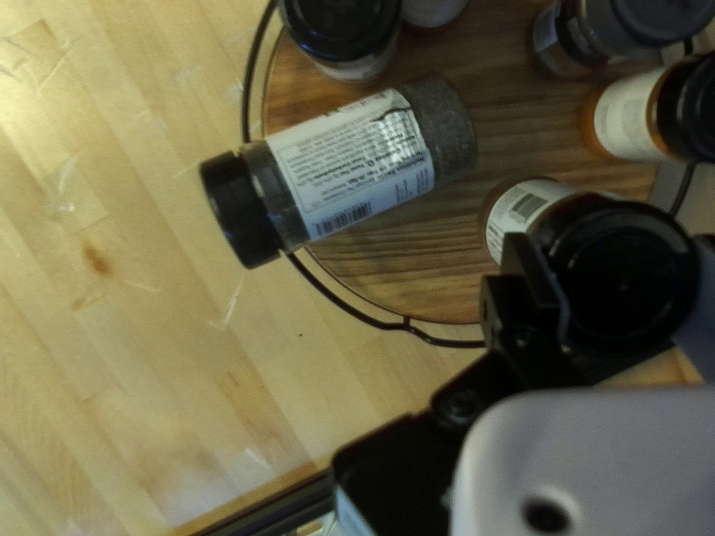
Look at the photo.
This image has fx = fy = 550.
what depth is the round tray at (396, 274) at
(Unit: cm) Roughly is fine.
32
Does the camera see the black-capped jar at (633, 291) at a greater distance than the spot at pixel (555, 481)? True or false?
True
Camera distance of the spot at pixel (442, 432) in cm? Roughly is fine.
10
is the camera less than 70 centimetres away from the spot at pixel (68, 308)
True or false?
True
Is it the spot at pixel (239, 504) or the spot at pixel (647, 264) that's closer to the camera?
spot at pixel (647, 264)
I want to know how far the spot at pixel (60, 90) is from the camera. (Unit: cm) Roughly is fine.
33
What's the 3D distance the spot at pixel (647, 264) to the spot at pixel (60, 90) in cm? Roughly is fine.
34
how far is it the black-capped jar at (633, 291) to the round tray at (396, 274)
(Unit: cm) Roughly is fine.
18
